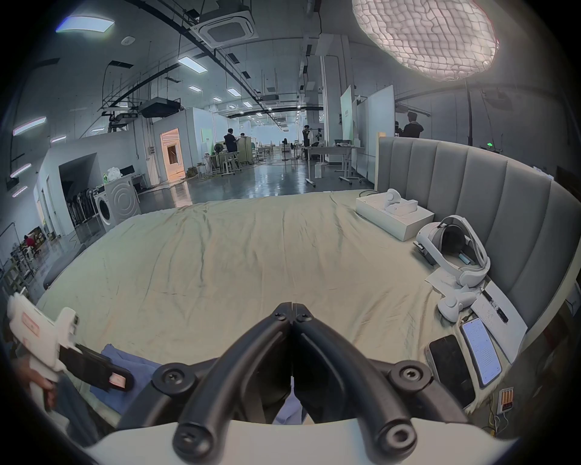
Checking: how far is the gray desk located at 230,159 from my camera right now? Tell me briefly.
Estimated at 552.2 cm.

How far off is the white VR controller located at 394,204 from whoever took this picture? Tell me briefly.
Its depth is about 57.0 cm.

